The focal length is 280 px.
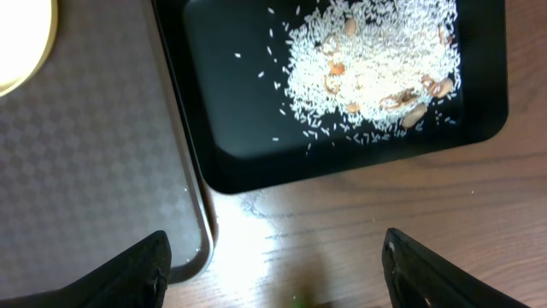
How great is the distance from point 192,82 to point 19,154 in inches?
7.53

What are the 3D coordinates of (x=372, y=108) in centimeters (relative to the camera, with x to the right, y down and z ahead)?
(9.9, -4.3, 27.0)

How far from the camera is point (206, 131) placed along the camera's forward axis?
0.884 ft

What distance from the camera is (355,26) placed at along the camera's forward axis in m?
0.256

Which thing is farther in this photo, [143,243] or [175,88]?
[175,88]

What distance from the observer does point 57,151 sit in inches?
10.84

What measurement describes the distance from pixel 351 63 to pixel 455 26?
10.4 cm

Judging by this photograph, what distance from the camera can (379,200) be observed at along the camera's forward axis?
0.296 m

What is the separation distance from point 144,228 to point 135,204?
27 mm

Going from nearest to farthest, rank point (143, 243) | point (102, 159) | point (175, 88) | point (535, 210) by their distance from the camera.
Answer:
point (143, 243), point (175, 88), point (102, 159), point (535, 210)

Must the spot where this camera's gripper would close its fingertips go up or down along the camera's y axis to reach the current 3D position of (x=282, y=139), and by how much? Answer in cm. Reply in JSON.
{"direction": "up", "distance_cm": 4.8}

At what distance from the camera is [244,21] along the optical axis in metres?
0.254

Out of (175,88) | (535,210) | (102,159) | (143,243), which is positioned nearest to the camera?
(143,243)

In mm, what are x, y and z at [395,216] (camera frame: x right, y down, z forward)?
(135, 70, 300)

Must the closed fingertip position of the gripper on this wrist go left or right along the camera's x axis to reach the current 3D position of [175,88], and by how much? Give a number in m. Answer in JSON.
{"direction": "left", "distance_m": 0.087}

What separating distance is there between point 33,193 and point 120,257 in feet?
0.965

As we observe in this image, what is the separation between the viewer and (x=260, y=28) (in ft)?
0.838

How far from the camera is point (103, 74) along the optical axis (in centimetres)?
26.1

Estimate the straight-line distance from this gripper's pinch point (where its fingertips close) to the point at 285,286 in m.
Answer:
0.249

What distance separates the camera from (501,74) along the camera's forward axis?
236 mm

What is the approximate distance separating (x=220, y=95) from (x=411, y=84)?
0.599 feet

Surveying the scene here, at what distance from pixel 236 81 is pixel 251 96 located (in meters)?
0.020

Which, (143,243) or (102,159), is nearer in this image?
(143,243)

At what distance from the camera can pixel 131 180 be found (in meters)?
0.283

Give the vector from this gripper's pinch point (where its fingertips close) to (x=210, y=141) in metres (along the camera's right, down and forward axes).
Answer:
(-0.059, -0.046, 0.178)

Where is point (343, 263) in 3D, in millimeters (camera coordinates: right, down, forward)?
(81, 124, 310)

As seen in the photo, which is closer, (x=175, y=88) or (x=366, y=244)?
(x=175, y=88)
